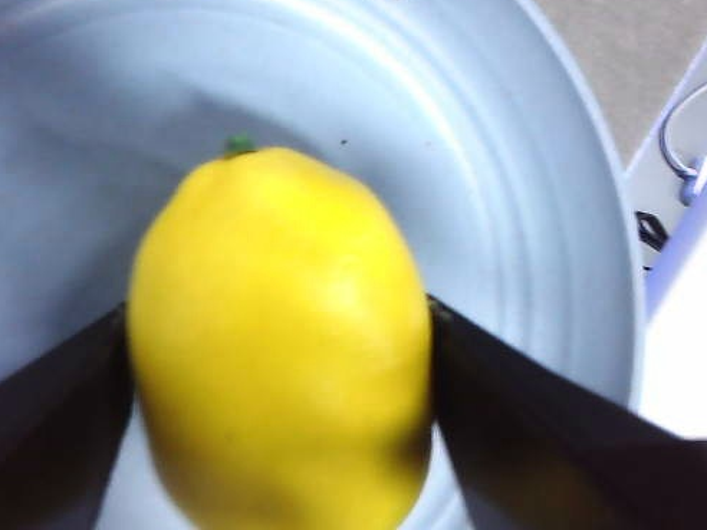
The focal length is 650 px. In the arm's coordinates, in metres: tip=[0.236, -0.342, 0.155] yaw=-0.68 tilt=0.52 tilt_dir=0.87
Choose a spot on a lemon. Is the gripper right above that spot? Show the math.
Lemon: pixel (278, 336)
Where the gripper would land: (280, 318)
Offset right in the image ~ -0.001 m
Offset up in the image ~ -0.002 m
Image right, in the arm's axes = (cos(yaw), sin(yaw)) = (cos(-0.68), sin(-0.68)) = (0.778, -0.629)
Image up, in the arm's axes = (-sin(yaw), cos(yaw)) = (0.629, 0.778)
Move = offset right * image right + offset up * image up = -0.001 * (0.778, -0.629) + (-0.002) * (0.629, 0.778) = (-0.002, -0.001) m
New position = tip + move = (0.236, -0.342) + (-0.002, -0.001) = (0.234, -0.343) m
Length of the move = sqrt((-0.002)**2 + (-0.001)**2) = 0.002 m
Lined up (within 0.02 m)? 0.002 < 0.02, so yes
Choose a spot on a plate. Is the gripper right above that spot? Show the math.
Plate: pixel (13, 128)
Where the gripper would land: (280, 318)
Offset right in the image ~ -0.066 m
Offset up in the image ~ 0.045 m
Image right, in the arm's axes = (cos(yaw), sin(yaw)) = (cos(-0.68), sin(-0.68)) = (0.778, -0.629)
Image up, in the arm's axes = (-sin(yaw), cos(yaw)) = (0.629, 0.778)
Move = offset right * image right + offset up * image up = -0.066 * (0.778, -0.629) + 0.045 * (0.629, 0.778) = (-0.023, 0.077) m
New position = tip + move = (0.236, -0.342) + (-0.023, 0.077) = (0.213, -0.265) m
Length of the move = sqrt((-0.023)**2 + 0.077**2) = 0.080 m
Lined up (within 0.02 m)? 0.080 >= 0.02, so no
